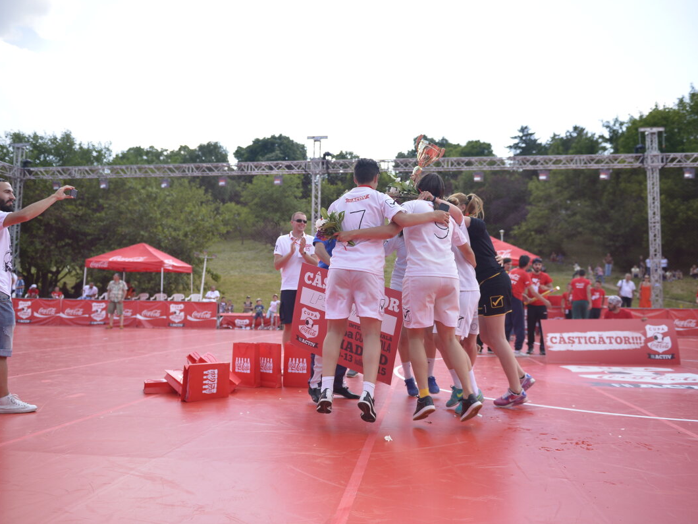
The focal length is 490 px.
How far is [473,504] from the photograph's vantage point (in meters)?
2.36

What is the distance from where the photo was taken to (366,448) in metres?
3.30

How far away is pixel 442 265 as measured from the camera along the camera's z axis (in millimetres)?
3899

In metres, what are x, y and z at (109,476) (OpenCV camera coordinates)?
(-1.30, 1.17, 2.68)

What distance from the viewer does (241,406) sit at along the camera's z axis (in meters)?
4.58

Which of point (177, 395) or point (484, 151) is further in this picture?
point (484, 151)

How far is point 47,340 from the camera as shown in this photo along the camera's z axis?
11.7 m

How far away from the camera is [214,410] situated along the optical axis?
172 inches

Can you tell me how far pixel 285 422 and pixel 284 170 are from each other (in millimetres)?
19415

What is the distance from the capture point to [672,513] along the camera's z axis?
2266mm

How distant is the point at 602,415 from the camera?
4.34 meters

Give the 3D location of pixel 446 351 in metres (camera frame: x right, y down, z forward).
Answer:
(0.80, 0.74, 3.99)

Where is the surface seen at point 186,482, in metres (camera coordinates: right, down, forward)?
(-0.86, 1.17, 2.60)

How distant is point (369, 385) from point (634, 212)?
1788 inches

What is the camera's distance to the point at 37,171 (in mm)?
25453

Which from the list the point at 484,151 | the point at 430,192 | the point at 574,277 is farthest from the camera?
the point at 484,151

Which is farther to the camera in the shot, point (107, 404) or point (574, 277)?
point (574, 277)

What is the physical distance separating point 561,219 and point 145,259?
39605 millimetres

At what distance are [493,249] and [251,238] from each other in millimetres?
47966

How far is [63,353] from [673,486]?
9422 mm

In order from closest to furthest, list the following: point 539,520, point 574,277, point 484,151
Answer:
1. point 539,520
2. point 574,277
3. point 484,151

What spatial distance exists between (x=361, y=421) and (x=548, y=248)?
4701 centimetres

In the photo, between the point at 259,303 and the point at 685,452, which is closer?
the point at 685,452
